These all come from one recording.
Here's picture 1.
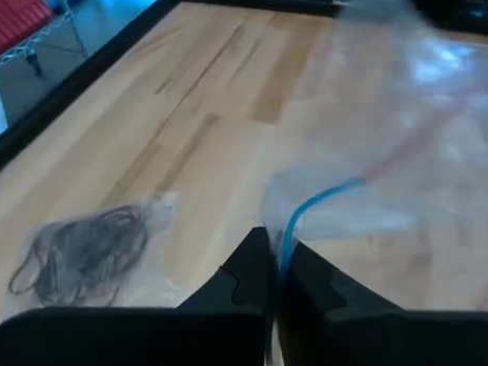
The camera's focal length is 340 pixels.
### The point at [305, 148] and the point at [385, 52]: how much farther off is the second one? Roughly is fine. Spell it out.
One hundred seven millimetres.

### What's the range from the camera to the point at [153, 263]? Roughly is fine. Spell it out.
Two hundred ninety-three millimetres.

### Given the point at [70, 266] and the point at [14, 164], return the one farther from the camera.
The point at [14, 164].

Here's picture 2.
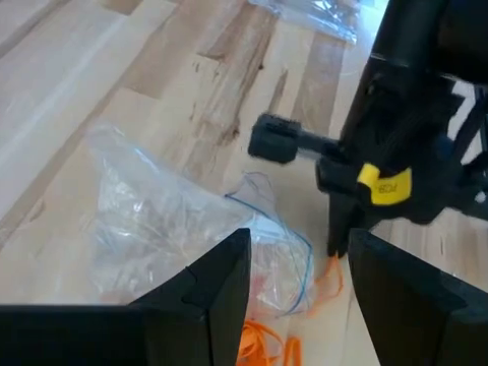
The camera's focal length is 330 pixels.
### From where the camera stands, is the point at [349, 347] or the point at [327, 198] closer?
The point at [349, 347].

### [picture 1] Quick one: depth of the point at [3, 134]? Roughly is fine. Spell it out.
Three hundred ninety millimetres.

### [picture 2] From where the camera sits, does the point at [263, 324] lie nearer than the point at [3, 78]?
Yep.

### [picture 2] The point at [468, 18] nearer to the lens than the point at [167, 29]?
Yep.

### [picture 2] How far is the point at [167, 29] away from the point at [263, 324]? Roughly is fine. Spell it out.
Three hundred forty-two millimetres.

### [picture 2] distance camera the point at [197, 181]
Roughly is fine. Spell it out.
Two hundred ninety-seven millimetres.

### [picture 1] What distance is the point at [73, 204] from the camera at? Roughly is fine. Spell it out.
Three hundred forty millimetres.

